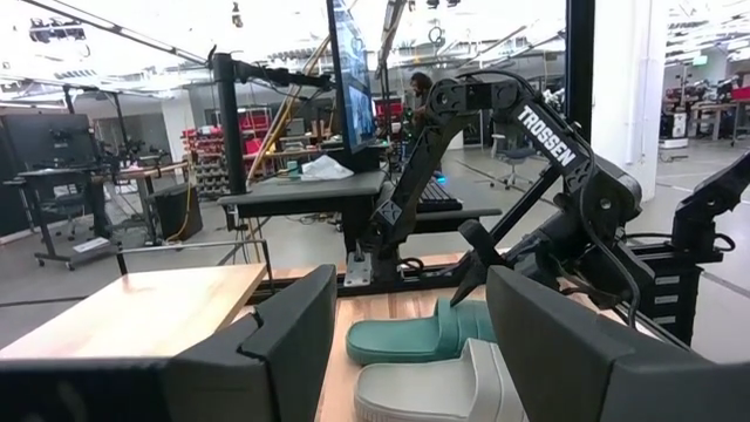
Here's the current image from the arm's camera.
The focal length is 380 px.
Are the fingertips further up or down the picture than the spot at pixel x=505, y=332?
Up
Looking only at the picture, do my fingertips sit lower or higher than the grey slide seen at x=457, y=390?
Higher
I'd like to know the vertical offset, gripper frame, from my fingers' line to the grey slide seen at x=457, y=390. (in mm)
262 mm down
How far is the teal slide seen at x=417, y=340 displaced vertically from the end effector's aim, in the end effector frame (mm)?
290 mm down
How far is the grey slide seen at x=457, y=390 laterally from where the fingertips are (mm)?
74 mm to the right
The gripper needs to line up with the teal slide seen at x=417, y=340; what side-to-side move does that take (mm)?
44 mm to the right
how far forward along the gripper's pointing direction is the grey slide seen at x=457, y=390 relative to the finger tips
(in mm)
Around 221 mm
